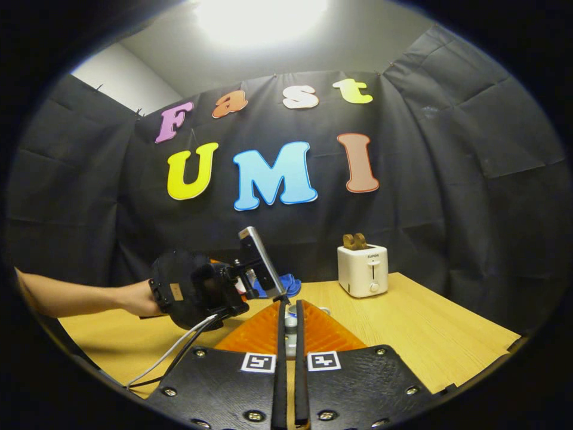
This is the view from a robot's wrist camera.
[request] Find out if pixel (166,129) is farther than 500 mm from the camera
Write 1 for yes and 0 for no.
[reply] 1
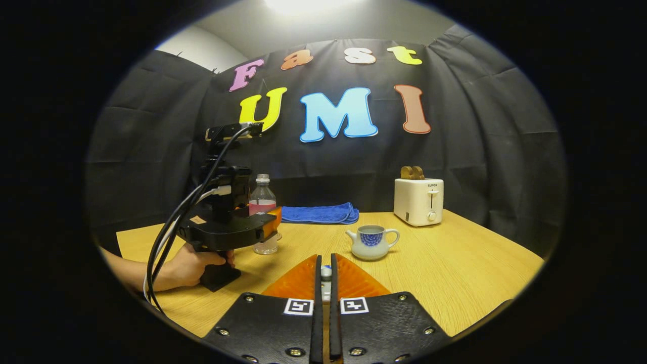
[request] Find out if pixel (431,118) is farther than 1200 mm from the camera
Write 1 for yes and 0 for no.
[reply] 0
